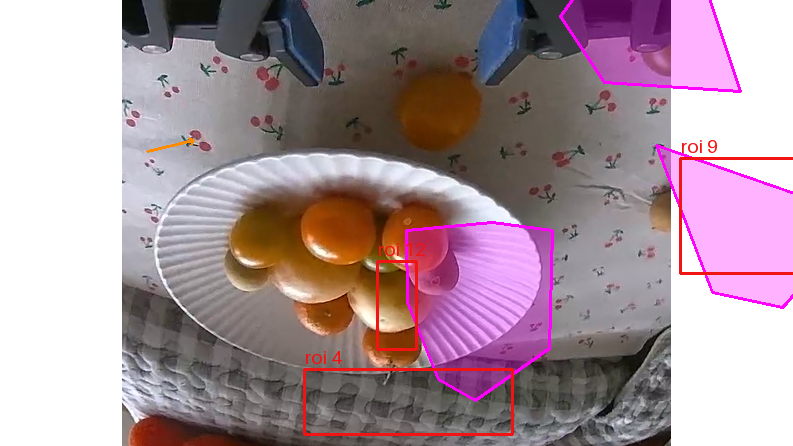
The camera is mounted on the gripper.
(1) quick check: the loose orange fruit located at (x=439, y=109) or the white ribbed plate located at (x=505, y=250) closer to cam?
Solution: The loose orange fruit.
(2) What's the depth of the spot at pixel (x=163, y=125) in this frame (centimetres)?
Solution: 21.2 cm.
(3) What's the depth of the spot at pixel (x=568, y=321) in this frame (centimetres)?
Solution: 35.2 cm.
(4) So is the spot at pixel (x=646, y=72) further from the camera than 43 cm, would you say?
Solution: No.
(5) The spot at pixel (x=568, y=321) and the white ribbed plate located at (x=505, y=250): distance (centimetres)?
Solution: 17.1 cm.
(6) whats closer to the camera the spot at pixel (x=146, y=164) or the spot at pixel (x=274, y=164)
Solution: The spot at pixel (x=274, y=164).
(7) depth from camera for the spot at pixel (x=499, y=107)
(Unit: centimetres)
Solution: 20.1 cm.
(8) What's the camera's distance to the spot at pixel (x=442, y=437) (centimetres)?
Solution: 39.3 cm.
